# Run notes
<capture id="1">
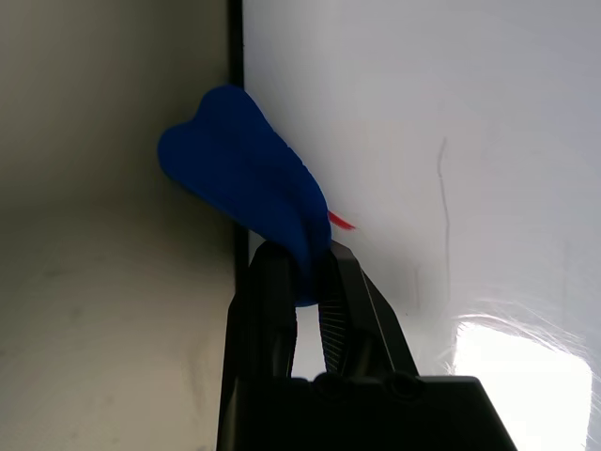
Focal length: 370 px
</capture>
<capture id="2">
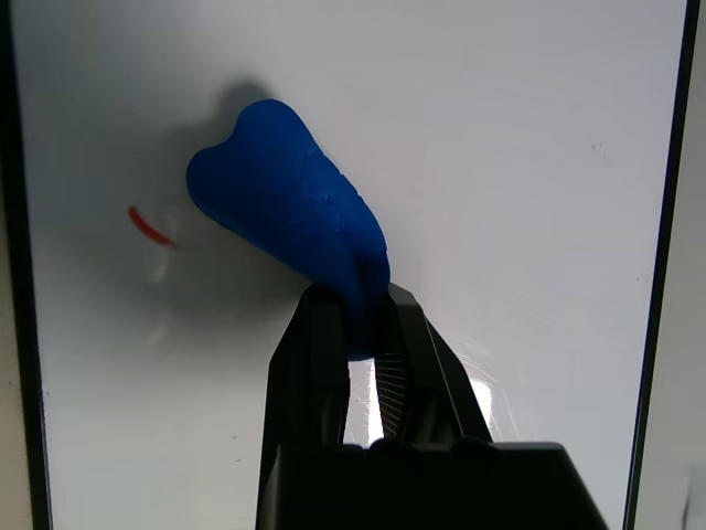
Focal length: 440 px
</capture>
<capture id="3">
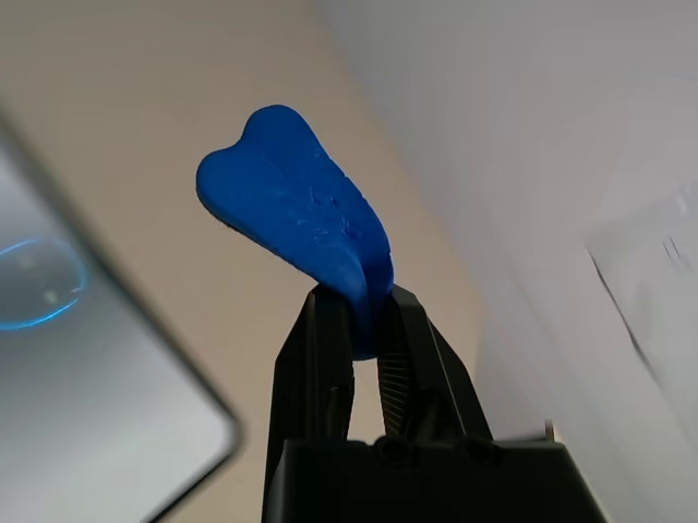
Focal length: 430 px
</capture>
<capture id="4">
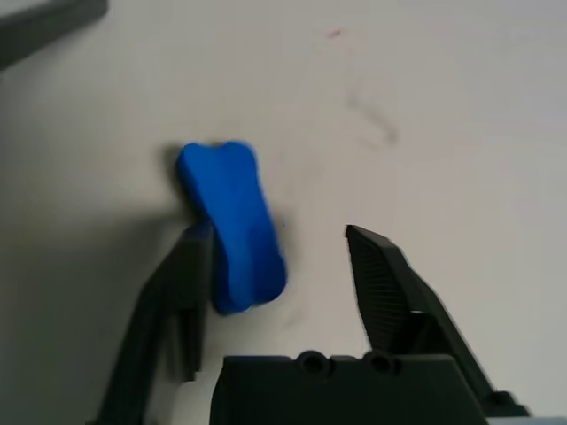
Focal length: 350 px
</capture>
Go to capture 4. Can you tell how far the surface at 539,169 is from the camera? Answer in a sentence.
The surface at 539,169 lies at roughly 24.1 centimetres from the camera.

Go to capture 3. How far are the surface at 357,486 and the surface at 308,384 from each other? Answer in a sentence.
From the surface at 357,486 to the surface at 308,384 it is 2.7 centimetres.

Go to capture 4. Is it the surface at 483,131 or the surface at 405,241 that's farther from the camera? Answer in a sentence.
Seen from the camera, of the surface at 483,131 and the surface at 405,241 the further one is the surface at 483,131.

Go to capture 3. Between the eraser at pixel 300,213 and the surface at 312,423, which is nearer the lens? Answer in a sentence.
The surface at 312,423 and the eraser at pixel 300,213 differ in depth, and the closer of them is the surface at 312,423.

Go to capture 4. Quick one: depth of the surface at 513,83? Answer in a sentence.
Relative to the camera, the surface at 513,83 sits at a depth of 24.6 centimetres.

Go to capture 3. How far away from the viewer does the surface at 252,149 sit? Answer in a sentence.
The z-distance from the camera to the surface at 252,149 is 11.6 centimetres.

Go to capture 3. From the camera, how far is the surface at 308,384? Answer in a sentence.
From the lens, the surface at 308,384 is about 8.4 centimetres away.

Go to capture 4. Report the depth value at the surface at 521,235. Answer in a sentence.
The surface at 521,235 sits 22.7 centimetres from the camera.

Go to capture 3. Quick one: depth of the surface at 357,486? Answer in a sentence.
The distance from the camera to the surface at 357,486 is 6.0 centimetres.

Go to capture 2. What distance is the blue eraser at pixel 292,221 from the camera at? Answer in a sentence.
The photo places the blue eraser at pixel 292,221 at a depth of 11.7 centimetres.

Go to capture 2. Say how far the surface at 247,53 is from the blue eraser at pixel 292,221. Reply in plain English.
Straight-line distance, the surface at 247,53 to the blue eraser at pixel 292,221: 5.7 centimetres.

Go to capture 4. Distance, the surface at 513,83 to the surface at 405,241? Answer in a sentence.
The Euclidean distance from the surface at 513,83 to the surface at 405,241 measures 15.3 centimetres.

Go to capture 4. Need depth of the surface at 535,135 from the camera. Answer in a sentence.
The photo places the surface at 535,135 at a depth of 24.4 centimetres.

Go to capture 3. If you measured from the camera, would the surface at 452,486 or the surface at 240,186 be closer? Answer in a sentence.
Between the surface at 240,186 and the surface at 452,486, the nearer to the camera turns out to be the surface at 452,486.

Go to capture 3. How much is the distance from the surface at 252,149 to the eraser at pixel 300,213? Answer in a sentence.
The eraser at pixel 300,213 lies at a distance from the surface at 252,149 of about 2.1 centimetres.

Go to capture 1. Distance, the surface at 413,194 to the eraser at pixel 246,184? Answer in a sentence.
In the real scene, the surface at 413,194 and the eraser at pixel 246,184 are separated by 6.8 centimetres, point to point.

